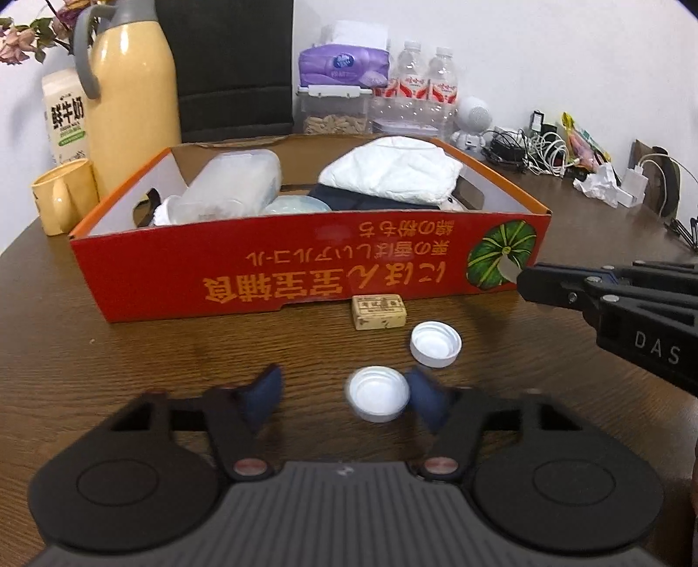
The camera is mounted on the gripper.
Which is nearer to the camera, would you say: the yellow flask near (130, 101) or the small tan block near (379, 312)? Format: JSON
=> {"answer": "small tan block"}
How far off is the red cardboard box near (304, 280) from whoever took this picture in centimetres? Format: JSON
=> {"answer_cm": 19.4}
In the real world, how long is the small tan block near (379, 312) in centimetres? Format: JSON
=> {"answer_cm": 3.4}
